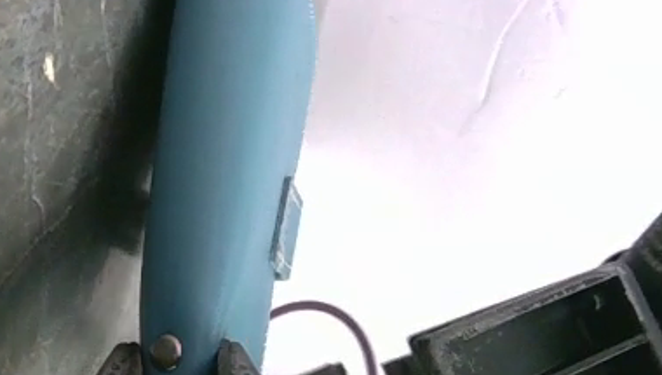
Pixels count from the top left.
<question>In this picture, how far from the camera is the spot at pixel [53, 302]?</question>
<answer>Around 0.144 m.</answer>
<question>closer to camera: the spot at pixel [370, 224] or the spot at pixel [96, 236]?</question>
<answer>The spot at pixel [96, 236].</answer>
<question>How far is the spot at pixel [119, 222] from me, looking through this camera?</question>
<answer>Around 0.177 m.</answer>
